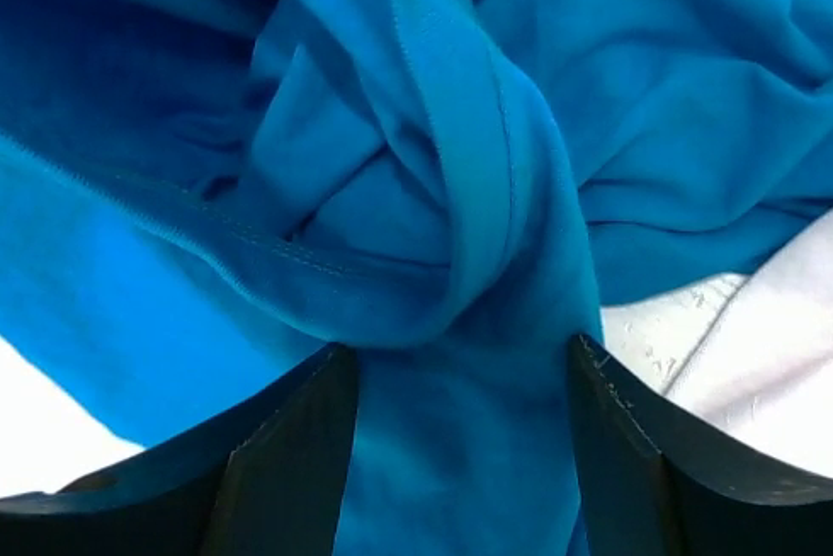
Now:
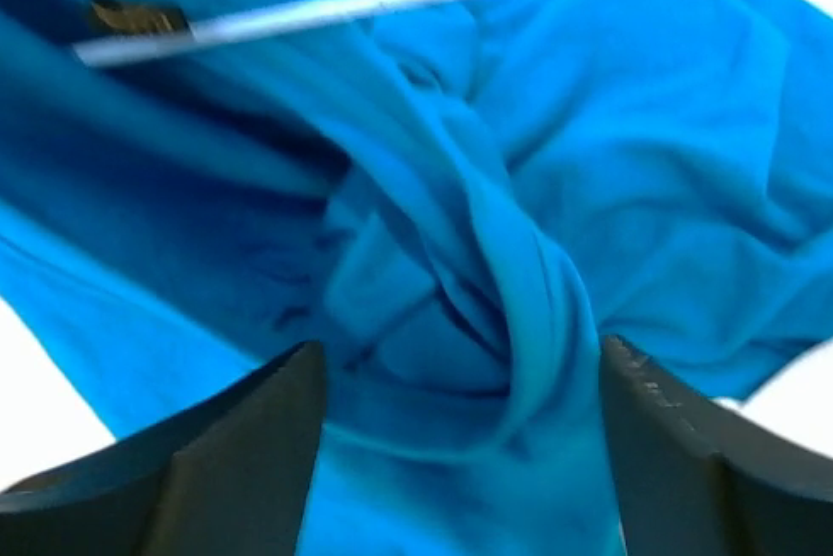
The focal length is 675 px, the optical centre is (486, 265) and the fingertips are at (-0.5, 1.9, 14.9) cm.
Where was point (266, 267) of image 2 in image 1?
[188, 132]
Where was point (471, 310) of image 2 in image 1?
[417, 163]
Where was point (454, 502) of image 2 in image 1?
[414, 397]
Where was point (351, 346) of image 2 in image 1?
[287, 214]
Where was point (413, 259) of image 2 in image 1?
[354, 108]
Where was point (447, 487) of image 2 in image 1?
[406, 379]
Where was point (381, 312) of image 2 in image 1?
[319, 173]
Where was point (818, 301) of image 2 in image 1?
out of view
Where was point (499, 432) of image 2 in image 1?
[443, 309]
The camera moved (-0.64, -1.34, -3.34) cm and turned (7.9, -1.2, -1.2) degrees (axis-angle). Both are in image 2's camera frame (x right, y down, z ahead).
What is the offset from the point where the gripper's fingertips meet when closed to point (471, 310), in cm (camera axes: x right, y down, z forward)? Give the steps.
Match in image 1: (417, 163)
Lens distortion: small
Without the rotation = (417, 163) rotated by (-7.9, 1.2, 1.2) degrees = (433, 256)
Shift in y = 256 − 310 = -54 px
Pixels from centre = 256 − 265 = -9 px
Depth = (focal length × move down − pixels from centre × move ahead) / shift = (675 × (-1.34) − (-9) × (-3.34)) / (-54) = (-904.5 − 30.06) / (-54) = -934.56 / (-54) = 17.3 cm
Right of the camera = (x − centre x) × depth / focal length = (471 − 486) × 17.3 / 675 = -0.4 cm
Down from the camera = (y − centre y) × depth / focal length = (310 − 265) × 17.3 / 675 = 1.2 cm
From the fingertips = (right, down, depth) − fingertips = (-0.4, 1.2, 17.3) − (-0.5, 1.9, 14.9) = (0.1, -0.7, 2.4) cm
Would the fingertips close on that exact spot? no
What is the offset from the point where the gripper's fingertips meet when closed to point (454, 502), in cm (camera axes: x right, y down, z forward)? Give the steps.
Match in image 1: (414, 397)
Lens distortion: small
Without the rotation = (414, 397) rotated by (-7.9, 1.2, 1.2) degrees = (422, 495)
Shift in x = 422 − 454 = -32 px
Pixels from centre = 422 − 486 = -64 px
Depth = (focal length × move right − pixels from centre × move ahead) / shift = (675 × (-0.64) − (-64) × (-3.34)) / (-32) = (-432 − 213.76) / (-32) = -645.76 / (-32) = 20.2 cm
Right of the camera = (x − centre x) × depth / focal length = (454 − 486) × 20.2 / 675 = -1.0 cm
Down from the camera = (y − centre y) × depth / focal length = (502 − 265) × 20.2 / 675 = 7.1 cm
From the fingertips = (right, down, depth) − fingertips = (-1.0, 7.1, 20.2) − (-0.5, 1.9, 14.9) = (-0.5, 5.2, 5.3) cm
Would the fingertips close on that exact spot? no
